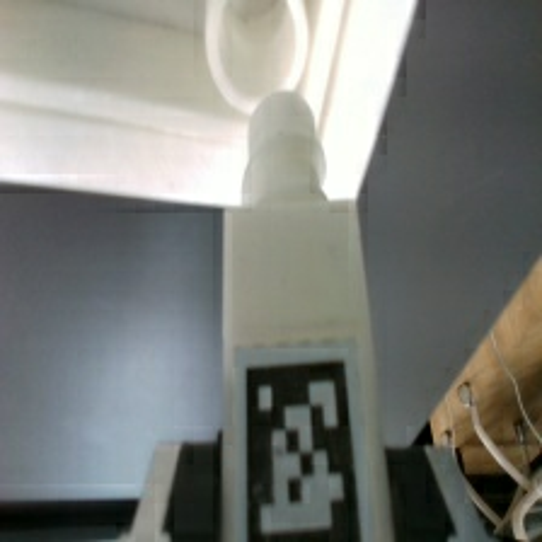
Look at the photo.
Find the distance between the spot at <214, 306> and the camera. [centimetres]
24.1 centimetres from the camera.
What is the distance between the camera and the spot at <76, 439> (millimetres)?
Depth: 311 millimetres.
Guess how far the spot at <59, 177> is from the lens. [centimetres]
Estimated at 14.2 centimetres.
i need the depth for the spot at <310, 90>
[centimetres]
I'd estimate 13.7 centimetres.
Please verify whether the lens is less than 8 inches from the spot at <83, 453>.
No.
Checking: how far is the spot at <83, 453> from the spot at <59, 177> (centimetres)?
Looks like 22.8 centimetres.
